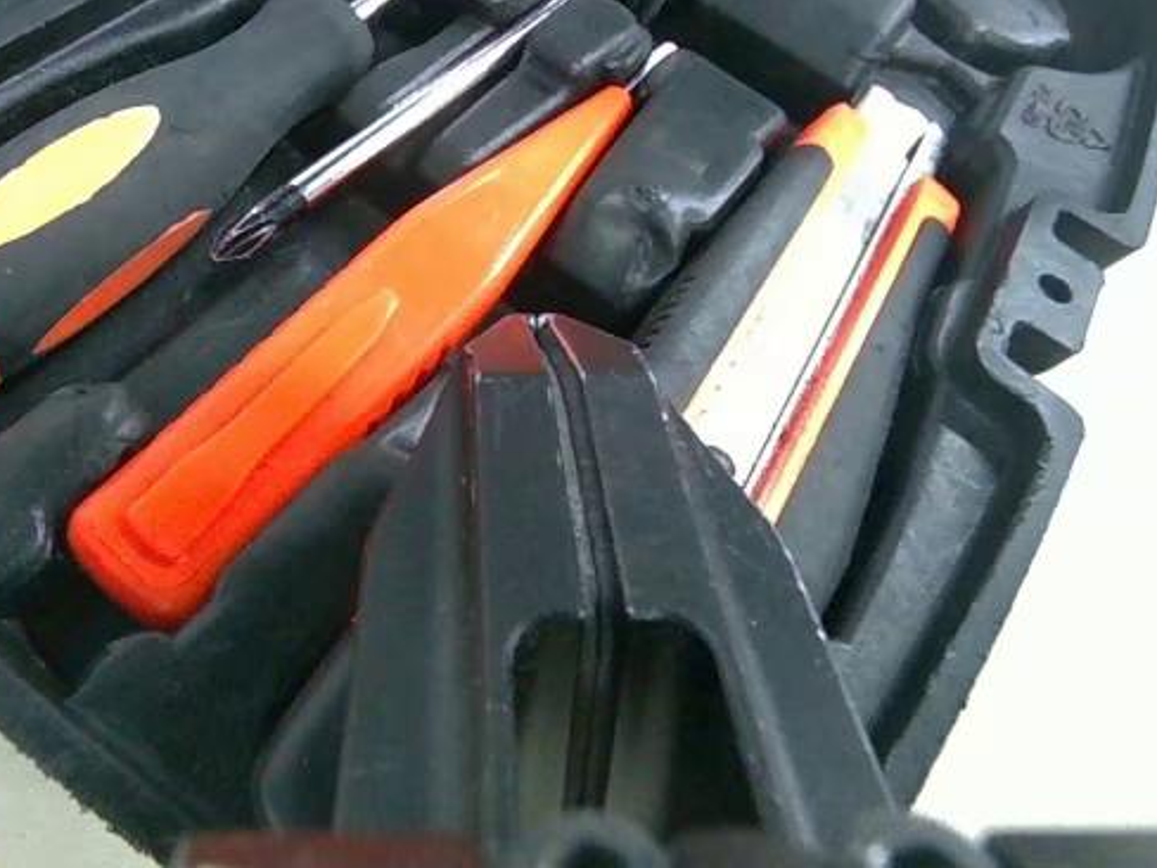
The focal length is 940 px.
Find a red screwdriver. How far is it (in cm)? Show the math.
Pixel: (347, 349)
Endpoints: (318, 292), (413, 387)
Size in pixels = sqrt((413 - 318)**2 + (387 - 292)**2) = 134 px
Real size ~ 1.7 cm
Distance = focal length * real size / size in pixels = 940 * 1.7 / 134 = 11.9 cm
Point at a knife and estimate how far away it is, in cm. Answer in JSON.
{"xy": [819, 302], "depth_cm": 12.7}
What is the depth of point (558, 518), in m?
0.063
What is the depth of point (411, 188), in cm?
13.5
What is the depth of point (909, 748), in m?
0.089
